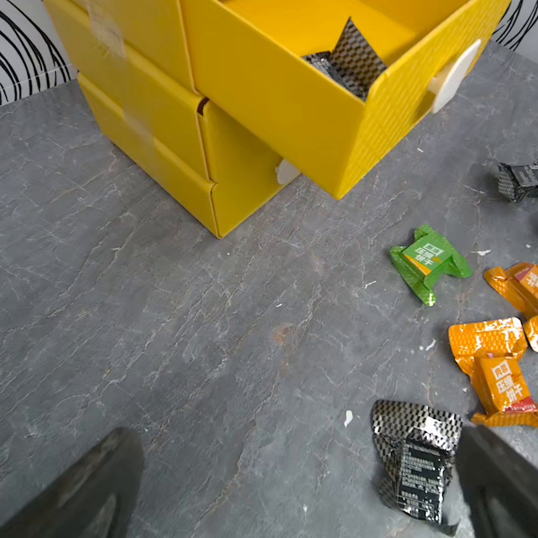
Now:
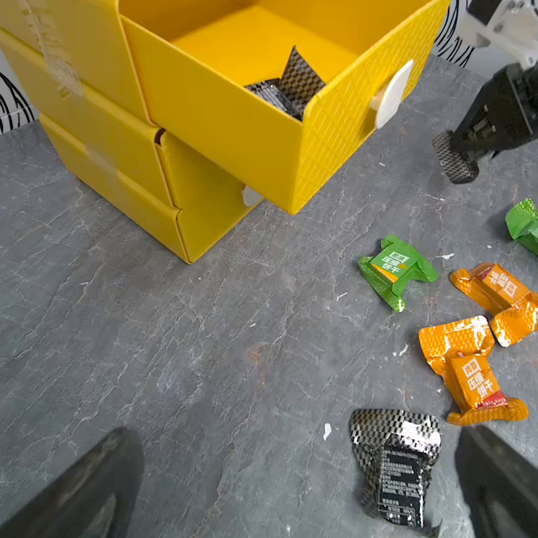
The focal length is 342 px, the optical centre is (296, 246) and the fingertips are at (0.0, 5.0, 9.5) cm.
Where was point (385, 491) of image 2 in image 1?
[404, 484]
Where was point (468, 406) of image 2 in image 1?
[495, 408]
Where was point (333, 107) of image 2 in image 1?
[396, 86]
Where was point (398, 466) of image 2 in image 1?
[419, 461]
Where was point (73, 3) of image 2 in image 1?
out of view
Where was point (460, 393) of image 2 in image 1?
[487, 394]
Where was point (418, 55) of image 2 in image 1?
[483, 35]
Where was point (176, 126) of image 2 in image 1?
[221, 95]
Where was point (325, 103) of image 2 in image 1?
[391, 81]
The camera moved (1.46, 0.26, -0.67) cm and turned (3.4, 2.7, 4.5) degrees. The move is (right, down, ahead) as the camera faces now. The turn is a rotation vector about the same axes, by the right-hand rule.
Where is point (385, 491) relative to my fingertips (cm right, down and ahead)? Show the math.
Same point in image 1: (404, 484)
Lens distortion: small
Corrected for the turn = (404, 484) rotated by (-3.4, -2.7, -4.5) degrees = (410, 502)
Shift in x = 410 − 385 = 25 px
Pixels from centre = 410 − 296 = 114 px
Depth = (focal length × move right − pixels from centre × move ahead) ÷ shift = (342 × 1.46 − 114 × (-0.67)) ÷ 25 = (499.32 − (-76.38)) ÷ 25 = 575.7 ÷ 25 = 23.0 cm
Right of the camera ≈ 6.0 cm
Down from the camera ≈ 15.4 cm
Offset = (right, down, depth) − fingertips = (6.0, 15.4, 23.0) − (0.0, 5.0, 9.5) = (6.0, 10.4, 13.5) cm
If I closed now, would that point be between the fingertips? no
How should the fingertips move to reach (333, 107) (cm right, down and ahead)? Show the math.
Same point in image 1: (396, 86)
Lens distortion: small
Corrected for the turn = (396, 86) rotated by (-3.4, -2.7, -4.5) degrees = (365, 105)
Shift in x = 365 − 333 = 32 px
Pixels from centre = 365 − 296 = 69 px
Depth = (focal length × move right − pixels from centre × move ahead) ÷ shift = (342 × 1.46 − 69 × (-0.67)) ÷ 32 = (499.32 − (-46.23)) ÷ 32 = 545.55 ÷ 32 = 17.0 cm
Right of the camera ≈ 1.8 cm
Down from the camera ≈ -6.5 cm
Offset = (right, down, depth) − fingertips = (1.8, -6.5, 17.0) − (0.0, 5.0, 9.5) = (1.8, -11.5, 7.5) cm
If I closed now, would that point be between the fingertips? no
